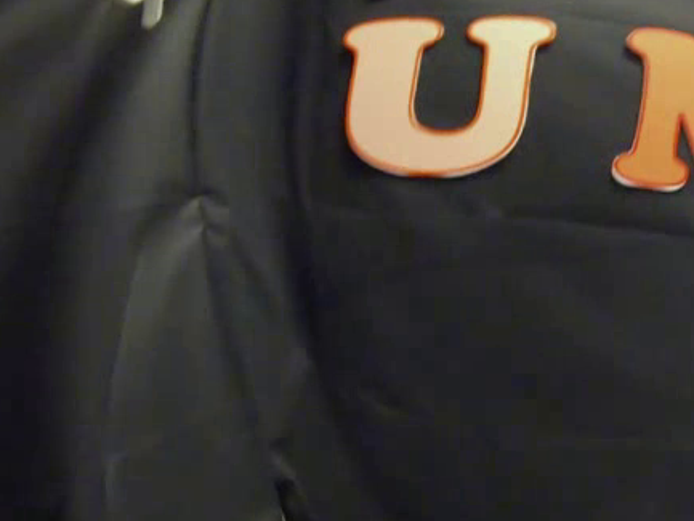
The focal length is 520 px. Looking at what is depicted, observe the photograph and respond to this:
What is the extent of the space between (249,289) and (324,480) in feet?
1.381

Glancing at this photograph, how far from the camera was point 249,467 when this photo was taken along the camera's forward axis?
81.7 centimetres

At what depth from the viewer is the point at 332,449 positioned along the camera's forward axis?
0.896 meters

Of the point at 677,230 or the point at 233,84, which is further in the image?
the point at 233,84

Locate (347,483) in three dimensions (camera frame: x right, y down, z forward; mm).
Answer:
(-23, 467, 891)

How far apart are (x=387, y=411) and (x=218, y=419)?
287 millimetres

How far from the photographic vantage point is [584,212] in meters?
0.666

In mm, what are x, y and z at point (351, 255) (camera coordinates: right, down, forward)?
(7, -9, 822)

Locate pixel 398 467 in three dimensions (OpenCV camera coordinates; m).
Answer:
(0.074, 0.407, 0.831)

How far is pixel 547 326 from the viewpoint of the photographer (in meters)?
0.691

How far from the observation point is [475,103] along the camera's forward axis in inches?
28.57

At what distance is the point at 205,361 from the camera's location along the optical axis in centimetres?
79.6

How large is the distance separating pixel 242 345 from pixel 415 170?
427 millimetres

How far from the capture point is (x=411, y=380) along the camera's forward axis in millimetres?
797

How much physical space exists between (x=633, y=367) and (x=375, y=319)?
41.1 cm

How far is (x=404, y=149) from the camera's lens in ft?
2.516

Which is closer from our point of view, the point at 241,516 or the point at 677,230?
the point at 677,230

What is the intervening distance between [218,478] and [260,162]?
0.581 metres

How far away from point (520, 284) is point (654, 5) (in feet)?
1.867

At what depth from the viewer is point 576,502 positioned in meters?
0.692
